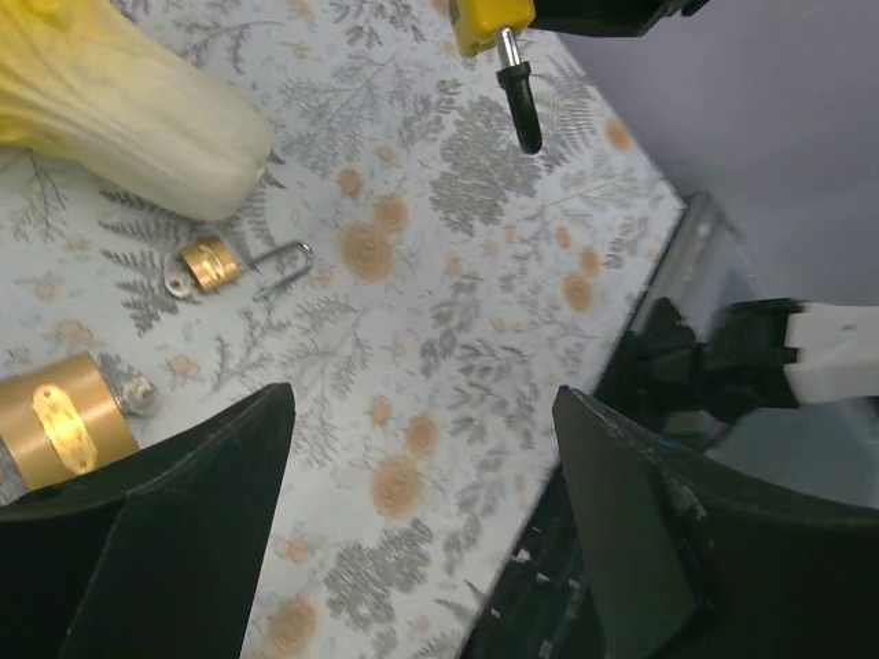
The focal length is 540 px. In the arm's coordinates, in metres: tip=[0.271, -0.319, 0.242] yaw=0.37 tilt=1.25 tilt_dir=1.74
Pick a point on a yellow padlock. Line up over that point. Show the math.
Yellow padlock: pixel (474, 33)
Going straight down, the gripper lands at: (236, 456)
Gap right in the image ≈ 0.010 m
Gap up in the image ≈ 0.126 m
Image right, in the arm's axes = (cos(yaw), sin(yaw)) = (cos(0.37), sin(0.37)) = (0.932, 0.362)
Image up, in the arm's axes = (-sin(yaw), cos(yaw)) = (-0.362, 0.932)
Move = gap right * image right + gap up * image up = 0.010 * (0.932, 0.362) + 0.126 * (-0.362, 0.932) = (-0.036, 0.121) m
Target = tip + move = (0.271, -0.319) + (-0.036, 0.121) = (0.235, -0.198) m
Length of the move = sqrt((-0.036)^2 + 0.121^2) = 0.126 m
Lined up to begin with (within 0.02 m)? 0.126 >= 0.02, so no
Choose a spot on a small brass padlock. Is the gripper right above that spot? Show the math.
Small brass padlock: pixel (209, 261)
Going straight down, the gripper lands at: (236, 456)
Gap right in the image ≈ -0.034 m
Gap up in the image ≈ 0.114 m
Image right, in the arm's axes = (cos(yaw), sin(yaw)) = (cos(0.37), sin(0.37)) = (0.932, 0.362)
Image up, in the arm's axes = (-sin(yaw), cos(yaw)) = (-0.362, 0.932)
Move = gap right * image right + gap up * image up = -0.034 * (0.932, 0.362) + 0.114 * (-0.362, 0.932) = (-0.073, 0.094) m
Target = tip + move = (0.271, -0.319) + (-0.073, 0.094) = (0.198, -0.225) m
Length of the move = sqrt((-0.073)^2 + 0.094^2) = 0.119 m
Lined up (within 0.02 m)? 0.119 >= 0.02, so no
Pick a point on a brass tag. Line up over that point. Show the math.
Brass tag: pixel (69, 435)
Going straight down, the gripper lands at: (236, 456)
Gap right in the image ≈ -0.088 m
Gap up in the image ≈ 0.004 m
Image right, in the arm's axes = (cos(yaw), sin(yaw)) = (cos(0.37), sin(0.37)) = (0.932, 0.362)
Image up, in the arm's axes = (-sin(yaw), cos(yaw)) = (-0.362, 0.932)
Move = gap right * image right + gap up * image up = -0.088 * (0.932, 0.362) + 0.004 * (-0.362, 0.932) = (-0.083, -0.028) m
Target = tip + move = (0.271, -0.319) + (-0.083, -0.028) = (0.188, -0.347) m
Length of the move = sqrt((-0.083)^2 + (-0.028)^2) = 0.088 m
Lined up to begin with (within 0.02 m)? 0.088 >= 0.02, so no
